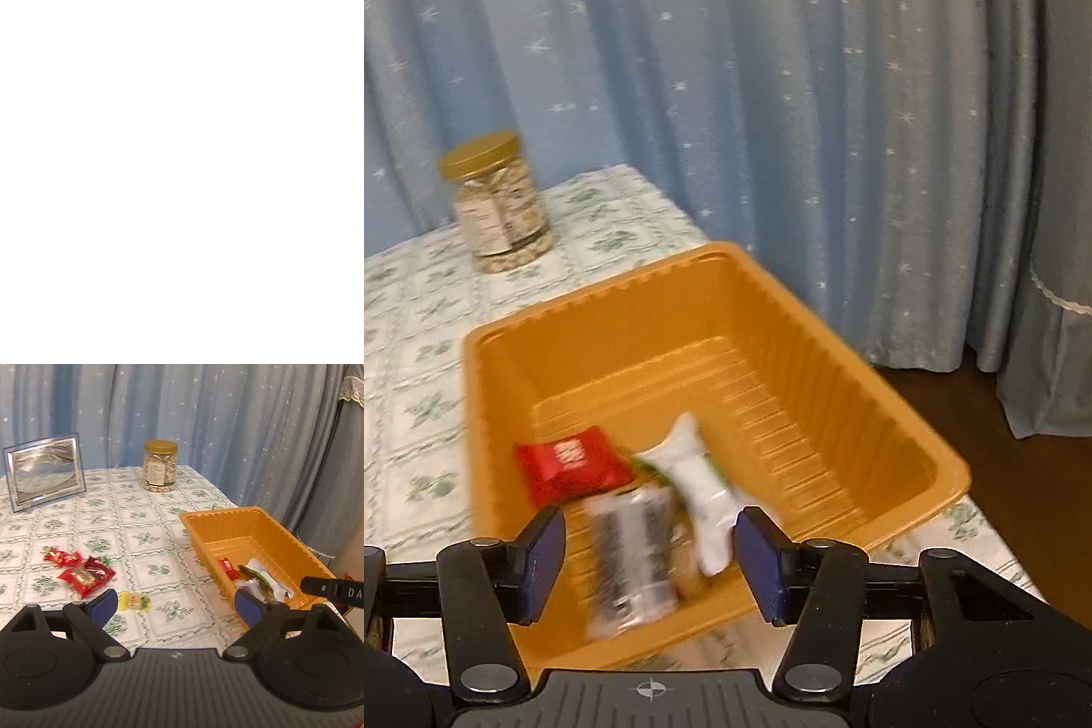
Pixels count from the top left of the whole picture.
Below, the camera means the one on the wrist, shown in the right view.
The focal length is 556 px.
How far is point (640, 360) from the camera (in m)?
0.418
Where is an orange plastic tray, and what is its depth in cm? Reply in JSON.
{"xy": [896, 422], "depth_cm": 24.1}
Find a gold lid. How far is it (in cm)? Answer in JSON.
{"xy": [481, 155], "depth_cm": 52.0}
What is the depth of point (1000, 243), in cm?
106.7
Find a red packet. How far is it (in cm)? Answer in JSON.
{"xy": [571, 463], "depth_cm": 32.1}
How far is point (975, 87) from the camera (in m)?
0.854
